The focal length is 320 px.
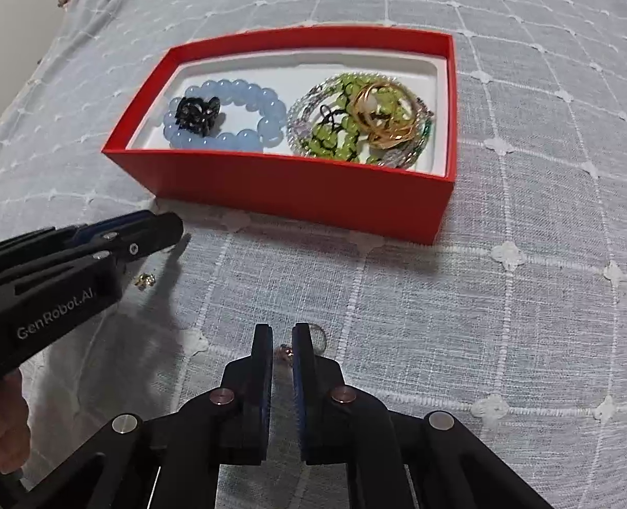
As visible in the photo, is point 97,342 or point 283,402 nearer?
point 283,402

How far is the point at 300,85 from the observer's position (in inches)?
5.92

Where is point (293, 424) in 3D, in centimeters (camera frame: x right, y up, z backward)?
(-0.7, -7.5, -12.5)

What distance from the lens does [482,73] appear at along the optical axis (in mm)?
180

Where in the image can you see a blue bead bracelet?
(236, 142)

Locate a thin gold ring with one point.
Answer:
(285, 351)

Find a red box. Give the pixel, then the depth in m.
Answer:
[292, 194], 0.138 m

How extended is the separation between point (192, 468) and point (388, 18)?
32.8cm

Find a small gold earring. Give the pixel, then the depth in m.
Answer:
[146, 281], 0.168 m

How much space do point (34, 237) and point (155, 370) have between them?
101 millimetres

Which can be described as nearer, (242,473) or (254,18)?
(242,473)

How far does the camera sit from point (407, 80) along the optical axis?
137 millimetres

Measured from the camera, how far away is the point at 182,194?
0.18 m

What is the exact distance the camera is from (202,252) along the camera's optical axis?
6.61 inches

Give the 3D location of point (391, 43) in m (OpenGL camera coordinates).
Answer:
(0.043, 0.109, -0.134)

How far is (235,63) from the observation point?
0.17 meters

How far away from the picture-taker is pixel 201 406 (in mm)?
70

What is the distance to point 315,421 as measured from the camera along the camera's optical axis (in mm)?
72

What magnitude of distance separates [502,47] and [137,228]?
305 mm

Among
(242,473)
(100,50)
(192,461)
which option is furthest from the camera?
(100,50)

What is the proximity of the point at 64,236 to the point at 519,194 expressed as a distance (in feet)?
0.81
